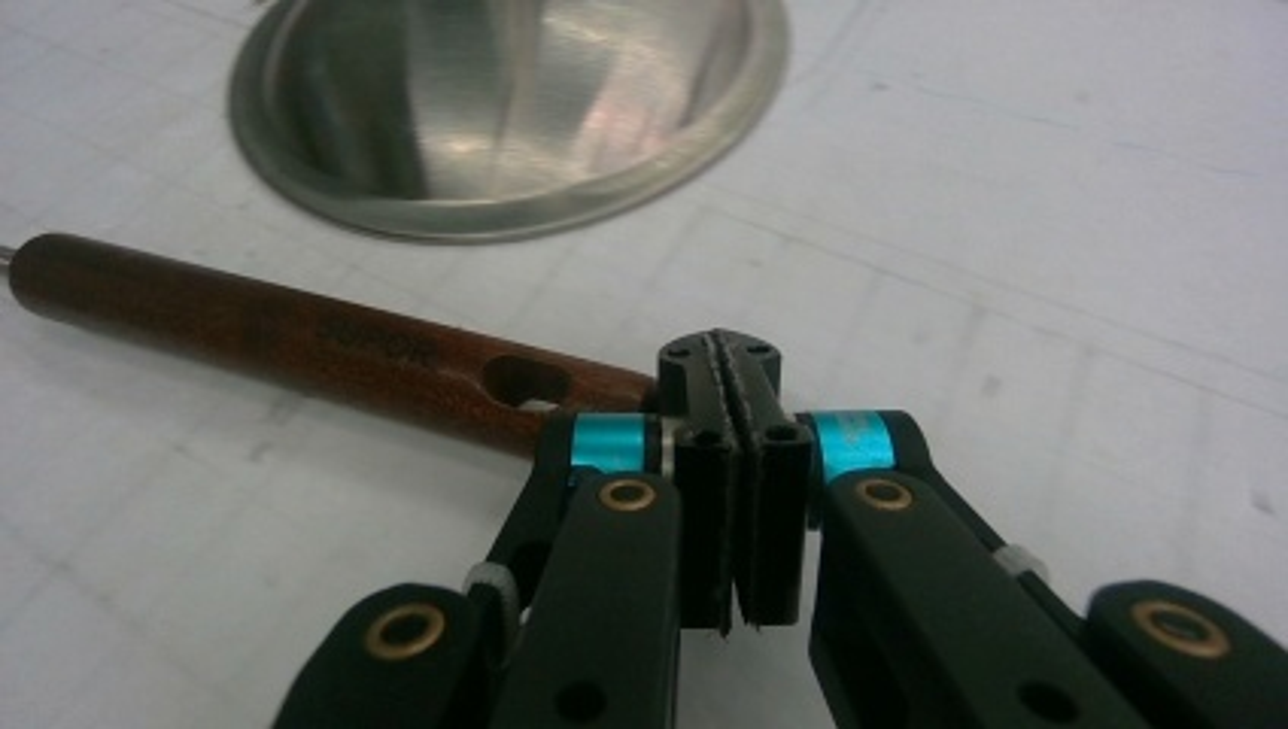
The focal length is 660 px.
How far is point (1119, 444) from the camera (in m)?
0.110
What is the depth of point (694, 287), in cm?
13.2
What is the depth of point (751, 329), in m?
0.126
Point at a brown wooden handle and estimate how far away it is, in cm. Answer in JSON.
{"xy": [448, 378], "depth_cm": 10.0}
